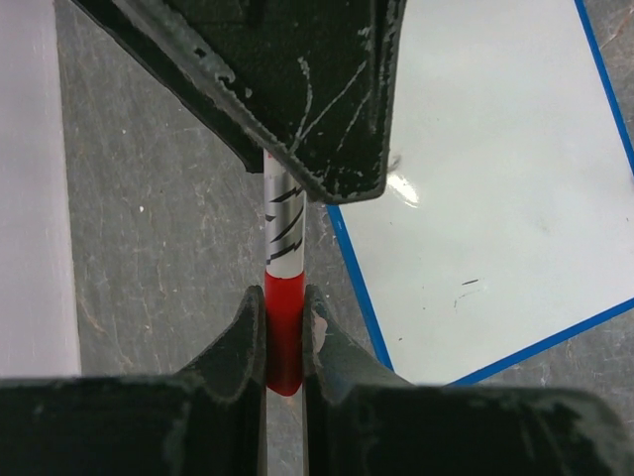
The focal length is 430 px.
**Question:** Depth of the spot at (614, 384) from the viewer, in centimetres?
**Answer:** roughly 33.5 cm

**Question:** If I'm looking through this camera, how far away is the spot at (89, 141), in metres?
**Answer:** roughly 0.550 m

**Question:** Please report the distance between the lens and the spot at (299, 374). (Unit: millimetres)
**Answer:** roughly 110 mm

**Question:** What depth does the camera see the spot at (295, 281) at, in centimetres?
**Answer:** roughly 11.2 cm

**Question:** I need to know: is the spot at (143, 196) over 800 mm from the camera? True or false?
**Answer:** false

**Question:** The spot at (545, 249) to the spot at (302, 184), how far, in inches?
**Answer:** roughly 9.3 in

